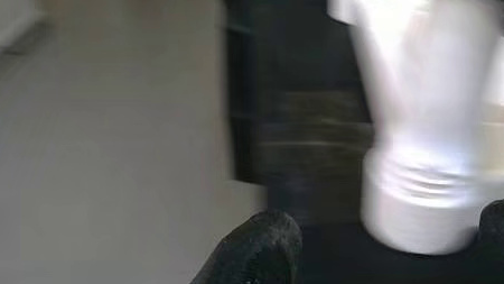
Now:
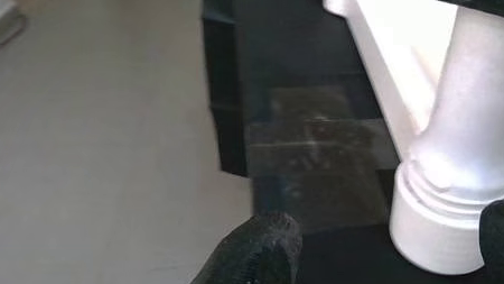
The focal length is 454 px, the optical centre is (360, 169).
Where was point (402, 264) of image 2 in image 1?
[399, 255]
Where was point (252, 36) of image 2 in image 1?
[266, 44]
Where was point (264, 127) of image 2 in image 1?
[274, 128]
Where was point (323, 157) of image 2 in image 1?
[328, 156]
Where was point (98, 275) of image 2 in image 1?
[111, 276]
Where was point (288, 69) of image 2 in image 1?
[298, 75]
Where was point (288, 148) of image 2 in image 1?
[296, 148]
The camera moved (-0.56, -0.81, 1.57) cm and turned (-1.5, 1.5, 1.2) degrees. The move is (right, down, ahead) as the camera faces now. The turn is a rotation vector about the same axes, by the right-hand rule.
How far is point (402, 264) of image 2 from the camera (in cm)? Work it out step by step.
Same point in image 1: (399, 255)
Lens distortion: small
Without the rotation = (399, 255) rotated by (1.5, -1.5, -1.2) degrees = (389, 242)
Parallax in y = 242 - 264 = -22 px
Pixels from centre = 242 - 169 = 73 px
Depth = (focal length × move down - pixels from centre × move ahead) / parallax = (454 × (-0.81) - 73 × 1.57) / (-22) = (-367.74 - 114.61) / (-22) = -482.35 / (-22) = 21.9 cm
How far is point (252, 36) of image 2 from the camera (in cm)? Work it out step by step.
Same point in image 1: (266, 44)
Lens distortion: small
Without the rotation = (266, 44) rotated by (1.5, -1.5, -1.2) degrees = (250, 32)
Parallax in y = 32 - 36 = -4 px, too small to triangulate
Depth by eye ≈ 39.5 cm
